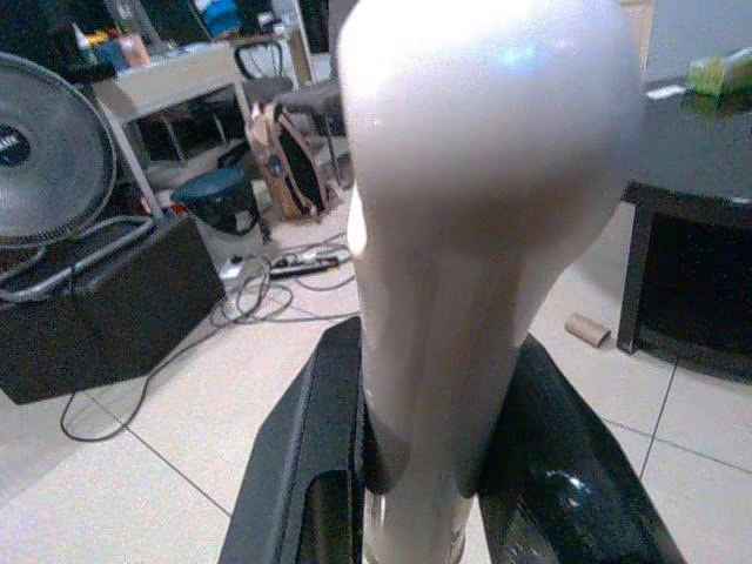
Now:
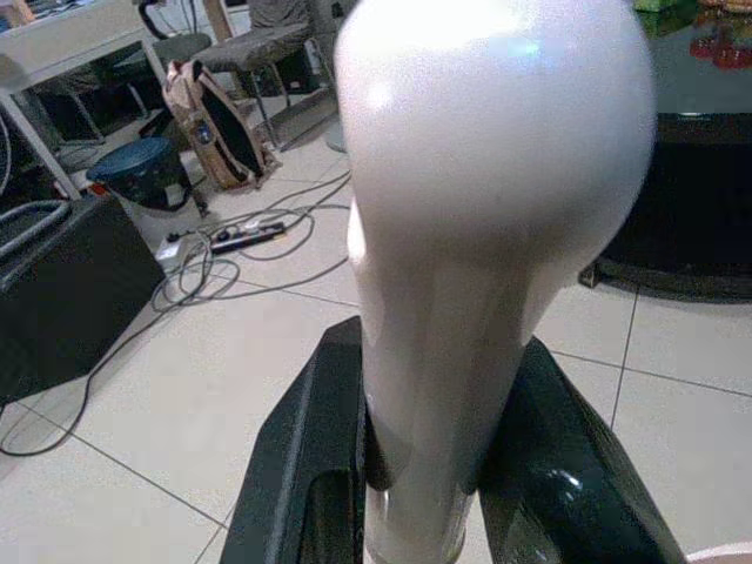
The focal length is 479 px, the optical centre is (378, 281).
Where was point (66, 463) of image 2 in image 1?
[118, 453]
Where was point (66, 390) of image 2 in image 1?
[126, 387]
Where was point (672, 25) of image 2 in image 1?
[728, 109]
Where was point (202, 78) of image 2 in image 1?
[281, 118]
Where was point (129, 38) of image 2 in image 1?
[224, 80]
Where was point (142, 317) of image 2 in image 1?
[201, 329]
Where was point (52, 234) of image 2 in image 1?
[136, 246]
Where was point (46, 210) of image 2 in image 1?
[134, 225]
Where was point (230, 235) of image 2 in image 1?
[288, 263]
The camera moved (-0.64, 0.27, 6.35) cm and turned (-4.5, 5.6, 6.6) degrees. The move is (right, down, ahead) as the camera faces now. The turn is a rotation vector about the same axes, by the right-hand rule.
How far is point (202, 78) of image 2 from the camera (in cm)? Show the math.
Match in image 1: (281, 118)
Lens distortion: small
With the camera's turn undone = (281, 118) rotated by (4.5, -5.6, -6.6) degrees = (206, 86)
Disparity in y = 86 - 78 = 8 px, too small to triangulate
Depth by eye ≈ 155.9 cm
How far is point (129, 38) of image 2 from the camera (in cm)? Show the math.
Match in image 1: (224, 80)
Lens distortion: small
With the camera's turn undone = (224, 80) rotated by (4.5, -5.6, -6.6) degrees = (137, 49)
Disparity in y = 49 - 38 = 11 px
Pixels from centre = 49 - 281 = -232 px
Depth = (focal length × move down - pixels from centre × move ahead) / disparity = (479 × 0.27 - (-232) × 6.35) / 11 = (129.33 - (-1473.2)) / 11 = 1602.53 / 11 = 145.7 cm
